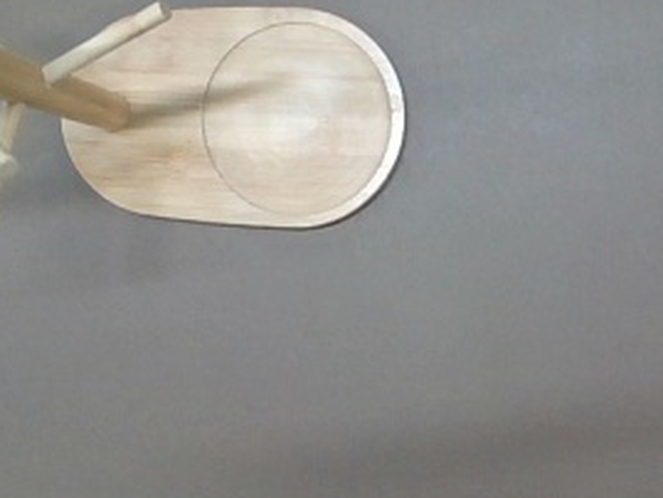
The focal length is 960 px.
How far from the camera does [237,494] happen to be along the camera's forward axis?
625mm

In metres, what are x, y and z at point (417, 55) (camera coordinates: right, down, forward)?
(0.055, -0.121, 0.604)

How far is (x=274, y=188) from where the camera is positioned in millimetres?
612

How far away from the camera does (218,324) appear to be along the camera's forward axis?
62.5 cm

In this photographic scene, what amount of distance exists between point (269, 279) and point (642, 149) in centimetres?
24.9

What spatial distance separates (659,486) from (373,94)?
30.6 centimetres

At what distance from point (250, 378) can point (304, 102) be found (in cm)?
18.0

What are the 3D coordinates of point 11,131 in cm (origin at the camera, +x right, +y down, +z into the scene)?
(-15.9, -5.8, 49.7)

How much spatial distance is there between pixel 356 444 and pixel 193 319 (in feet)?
0.436

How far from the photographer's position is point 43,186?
642 millimetres

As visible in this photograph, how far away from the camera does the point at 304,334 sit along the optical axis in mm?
617

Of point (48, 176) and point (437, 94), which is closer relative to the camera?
point (437, 94)

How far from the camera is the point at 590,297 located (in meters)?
0.589

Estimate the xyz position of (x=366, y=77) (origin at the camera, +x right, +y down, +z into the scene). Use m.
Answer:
(0.023, -0.106, 0.601)

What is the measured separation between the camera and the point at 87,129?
629 millimetres

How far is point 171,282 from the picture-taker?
2.066 ft

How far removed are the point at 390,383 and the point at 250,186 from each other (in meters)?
0.154

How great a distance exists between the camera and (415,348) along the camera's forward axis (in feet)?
1.989

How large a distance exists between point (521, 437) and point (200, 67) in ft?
1.016
